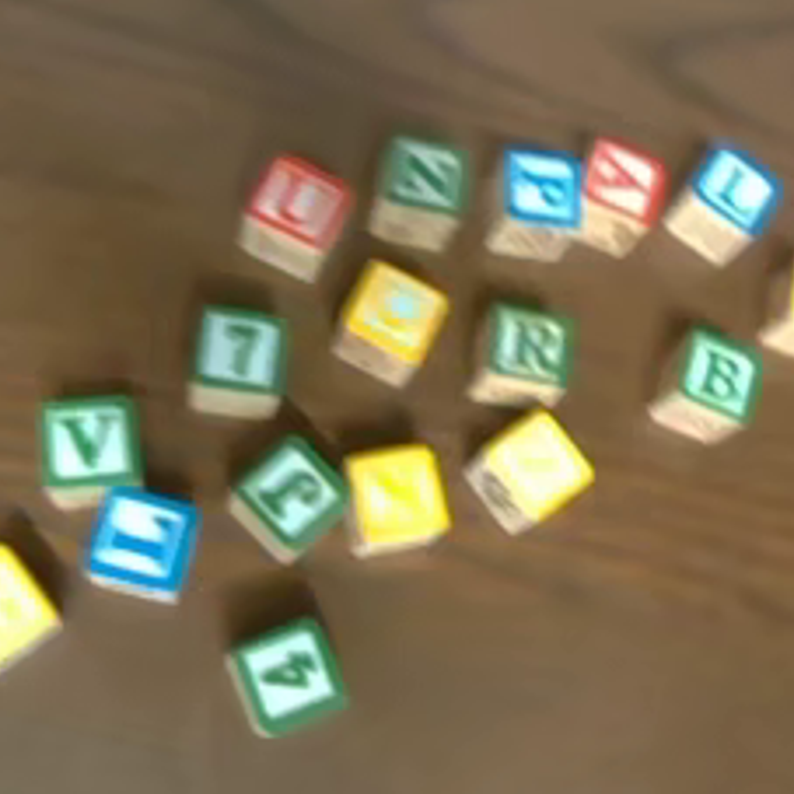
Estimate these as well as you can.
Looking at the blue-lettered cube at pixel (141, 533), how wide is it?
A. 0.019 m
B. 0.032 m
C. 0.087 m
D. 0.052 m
B. 0.032 m
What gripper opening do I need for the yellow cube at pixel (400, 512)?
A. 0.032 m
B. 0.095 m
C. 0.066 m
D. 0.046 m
A. 0.032 m
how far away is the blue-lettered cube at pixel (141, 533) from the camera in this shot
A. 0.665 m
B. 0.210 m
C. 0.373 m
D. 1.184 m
C. 0.373 m
